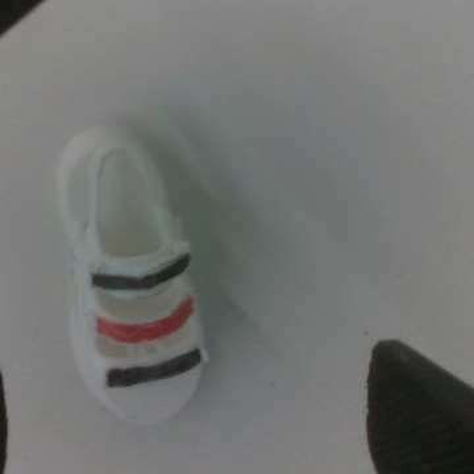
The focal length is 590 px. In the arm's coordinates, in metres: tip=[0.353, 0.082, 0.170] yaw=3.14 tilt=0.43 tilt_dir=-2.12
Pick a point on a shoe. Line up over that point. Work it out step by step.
Shoe: at (132, 296)
Spot straight below the gripper: (108, 304)
Error right in the image ≈ 0.011 m
Error up in the image ≈ 0.003 m
Image right, in the arm's axes = (cos(yaw), sin(yaw)) = (cos(3.14), sin(3.14)) = (-1.000, 0.002)
Image up, in the arm's axes = (-sin(yaw), cos(yaw)) = (-0.002, -1.000)
Move = error right × image right + error up × image up = 0.011 × (-1.000, 0.002) + 0.003 × (-0.002, -1.000) = (-0.011, -0.003) m
Target = tip + move = (0.353, 0.082) + (-0.011, -0.003) = (0.342, 0.079) m
Distance to move = √((-0.011)² + (-0.003)²) = 0.011 m
Lined up to begin with (within 0.02 m)? 0.011 < 0.02, so yes
